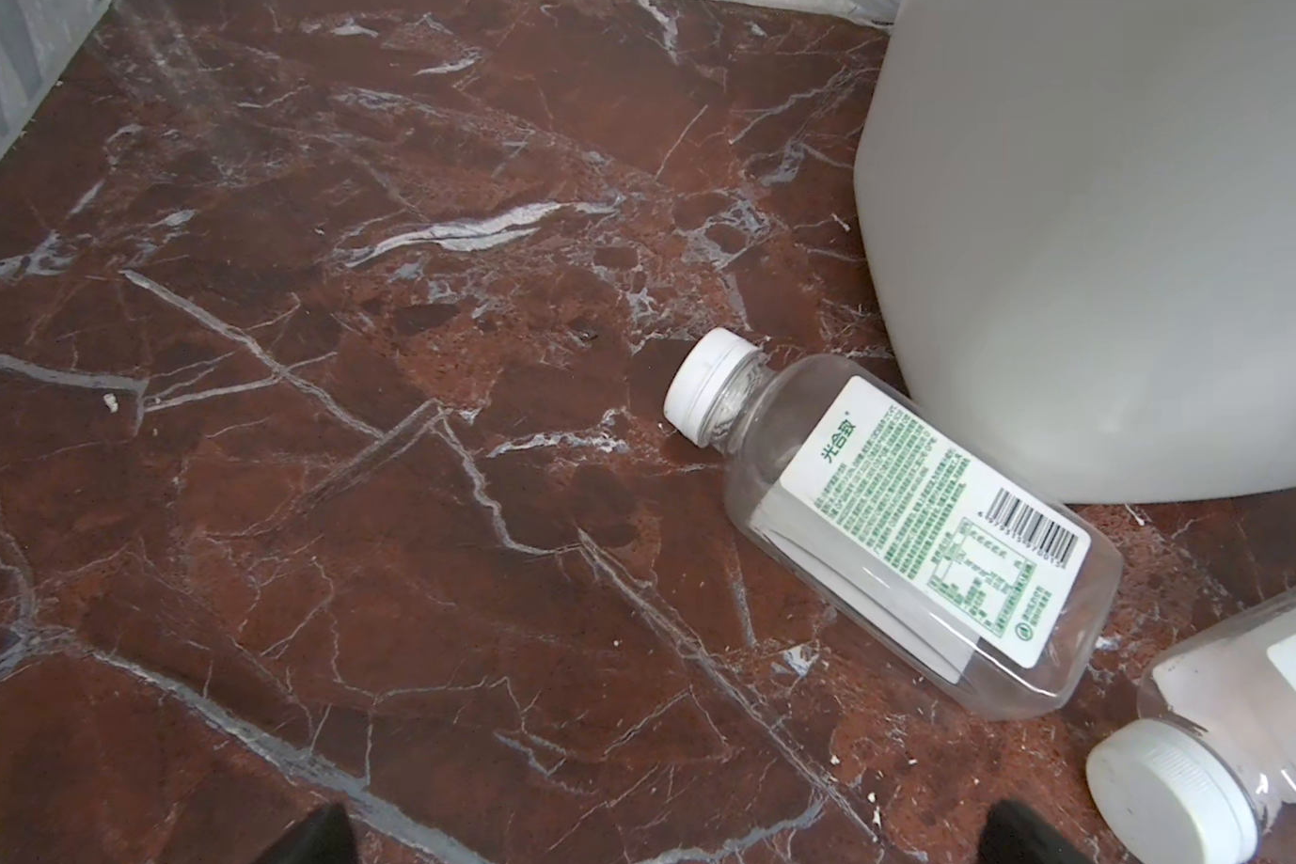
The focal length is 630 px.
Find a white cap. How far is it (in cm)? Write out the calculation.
Pixel: (1170, 795)
Edge pixels: (1121, 840), (1223, 765)
Apparent size = √((1223 - 1121)² + (840 - 765)²) = 127 px
Real size ≈ 3.8 cm
Distance from the camera = focal length · real size / apparent size = 630 · 3.8 / 127 = 18.9 cm
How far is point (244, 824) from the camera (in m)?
0.195
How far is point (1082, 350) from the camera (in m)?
0.189
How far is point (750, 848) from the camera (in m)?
0.202
